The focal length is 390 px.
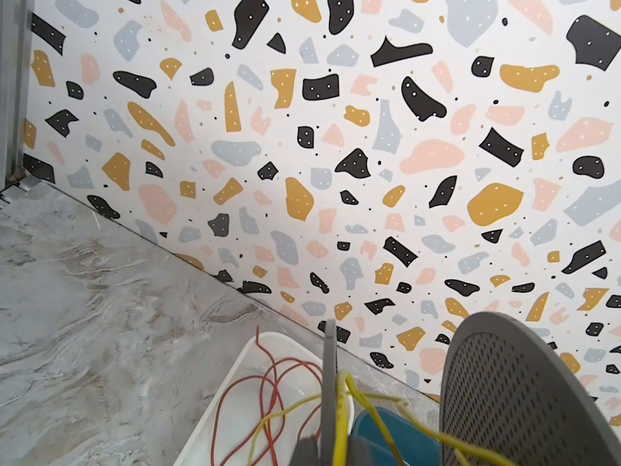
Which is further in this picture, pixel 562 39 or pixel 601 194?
pixel 601 194

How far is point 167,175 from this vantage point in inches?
21.93

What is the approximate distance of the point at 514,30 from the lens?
38.3cm

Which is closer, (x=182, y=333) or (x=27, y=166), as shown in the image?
(x=182, y=333)

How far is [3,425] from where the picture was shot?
39.1 cm

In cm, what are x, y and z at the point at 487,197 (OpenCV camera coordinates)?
(22.4, -4.0, 48.5)

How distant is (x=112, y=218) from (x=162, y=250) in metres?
0.090

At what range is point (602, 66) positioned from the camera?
38.5 cm

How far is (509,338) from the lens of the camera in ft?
0.420

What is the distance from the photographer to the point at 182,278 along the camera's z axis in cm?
59.2

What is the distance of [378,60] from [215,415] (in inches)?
16.54

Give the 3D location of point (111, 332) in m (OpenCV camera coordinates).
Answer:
(-0.237, 0.113, 0.494)

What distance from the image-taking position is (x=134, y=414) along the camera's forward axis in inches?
17.62

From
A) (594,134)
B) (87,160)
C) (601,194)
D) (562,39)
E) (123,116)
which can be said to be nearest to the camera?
(562,39)

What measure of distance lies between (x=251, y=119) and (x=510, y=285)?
414 mm

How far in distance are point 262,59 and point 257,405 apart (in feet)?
1.291

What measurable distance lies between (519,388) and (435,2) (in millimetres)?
372

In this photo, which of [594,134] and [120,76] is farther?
[120,76]

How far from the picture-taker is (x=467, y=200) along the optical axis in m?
0.491

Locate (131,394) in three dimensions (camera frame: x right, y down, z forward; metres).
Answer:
(-0.200, 0.171, 0.459)

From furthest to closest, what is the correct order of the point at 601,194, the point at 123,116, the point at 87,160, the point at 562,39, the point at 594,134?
the point at 87,160 > the point at 123,116 > the point at 601,194 > the point at 594,134 > the point at 562,39

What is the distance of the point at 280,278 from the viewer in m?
0.625

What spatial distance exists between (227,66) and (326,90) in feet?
0.377
